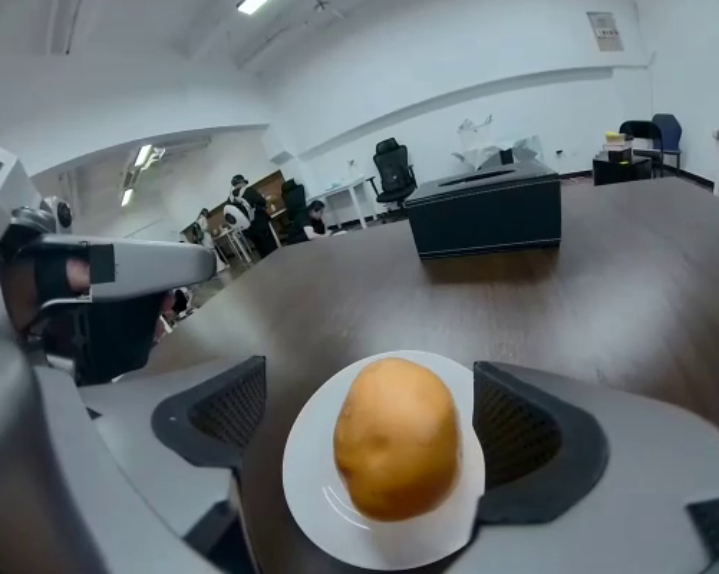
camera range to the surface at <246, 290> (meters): 0.567
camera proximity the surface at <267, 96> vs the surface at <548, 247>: surface at <548, 247>
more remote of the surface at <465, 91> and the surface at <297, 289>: surface at <465, 91>
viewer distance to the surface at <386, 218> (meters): 3.492
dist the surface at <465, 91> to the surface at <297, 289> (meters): 3.526
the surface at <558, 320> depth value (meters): 0.163
